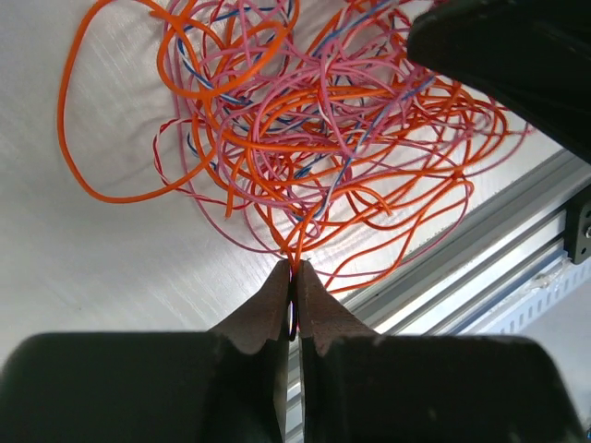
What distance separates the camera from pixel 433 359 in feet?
0.099

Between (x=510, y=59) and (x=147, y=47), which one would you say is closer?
(x=510, y=59)

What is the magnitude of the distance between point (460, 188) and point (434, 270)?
59mm

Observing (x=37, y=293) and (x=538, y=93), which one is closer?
(x=538, y=93)

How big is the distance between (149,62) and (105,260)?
7.7 cm

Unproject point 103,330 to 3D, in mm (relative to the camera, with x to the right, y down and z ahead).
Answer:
(-81, 44, 161)

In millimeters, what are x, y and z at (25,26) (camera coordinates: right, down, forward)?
(-74, -59, 103)

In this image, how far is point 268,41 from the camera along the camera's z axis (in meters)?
0.125

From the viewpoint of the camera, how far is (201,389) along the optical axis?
3.2 centimetres

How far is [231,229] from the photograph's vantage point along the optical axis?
157mm

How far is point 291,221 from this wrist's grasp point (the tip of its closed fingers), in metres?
0.026

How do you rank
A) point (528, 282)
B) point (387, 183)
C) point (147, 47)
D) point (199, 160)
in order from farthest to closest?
1. point (528, 282)
2. point (387, 183)
3. point (199, 160)
4. point (147, 47)

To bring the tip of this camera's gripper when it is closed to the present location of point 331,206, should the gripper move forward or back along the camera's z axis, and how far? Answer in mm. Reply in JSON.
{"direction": "forward", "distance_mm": 22}

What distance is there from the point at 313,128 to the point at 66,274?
0.110m

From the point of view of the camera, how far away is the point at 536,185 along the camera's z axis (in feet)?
0.772

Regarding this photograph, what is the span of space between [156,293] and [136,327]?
20mm

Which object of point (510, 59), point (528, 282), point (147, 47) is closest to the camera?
point (510, 59)

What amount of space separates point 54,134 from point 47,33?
0.030 meters

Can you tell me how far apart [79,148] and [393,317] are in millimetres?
200

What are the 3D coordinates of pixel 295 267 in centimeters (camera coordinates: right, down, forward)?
(0.4, 1.3, 13.5)

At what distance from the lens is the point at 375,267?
0.675 ft

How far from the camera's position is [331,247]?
0.610 feet

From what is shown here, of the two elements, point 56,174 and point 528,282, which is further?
point 528,282

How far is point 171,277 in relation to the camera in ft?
0.515

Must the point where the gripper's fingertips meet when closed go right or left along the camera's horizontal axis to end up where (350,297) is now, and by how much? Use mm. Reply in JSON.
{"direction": "right", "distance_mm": 41}

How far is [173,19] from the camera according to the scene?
0.367ft

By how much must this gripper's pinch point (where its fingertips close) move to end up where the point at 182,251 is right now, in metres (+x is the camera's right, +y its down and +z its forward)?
(-0.042, -0.009, 0.004)
